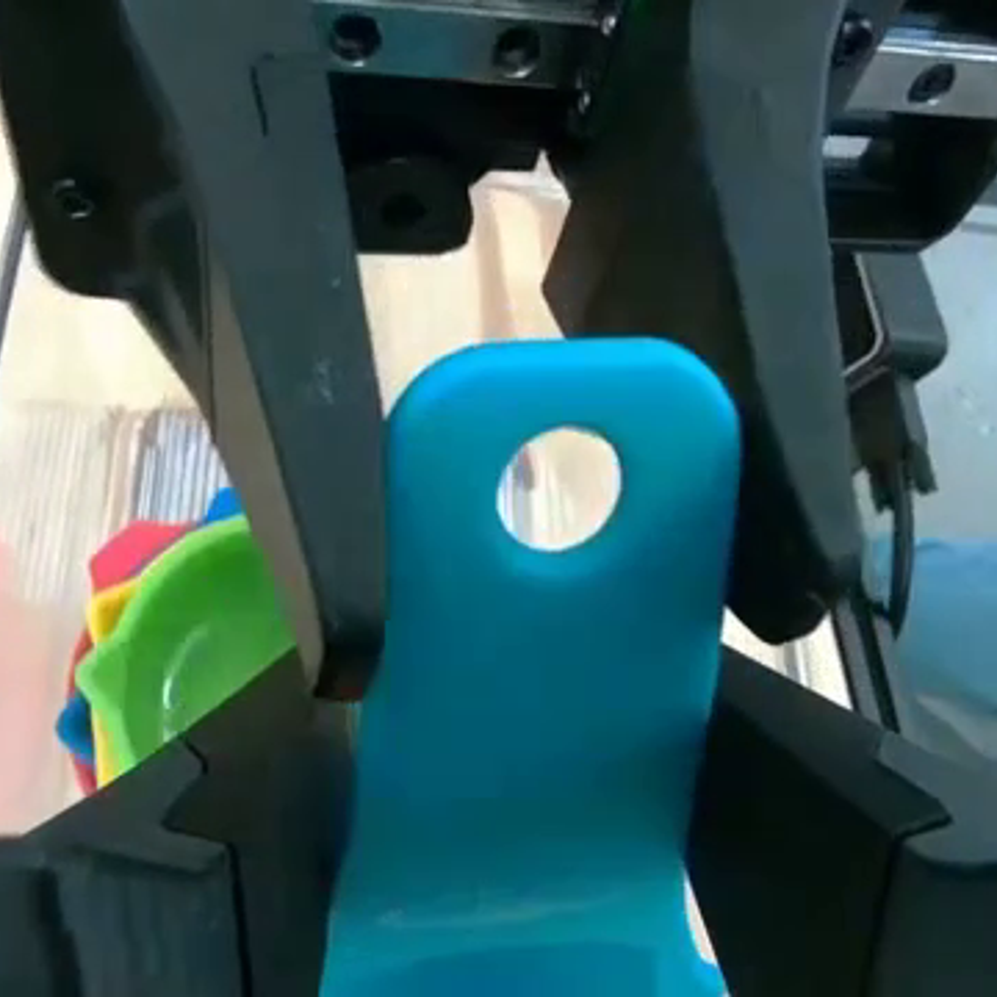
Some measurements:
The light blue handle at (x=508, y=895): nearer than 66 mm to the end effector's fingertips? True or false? True
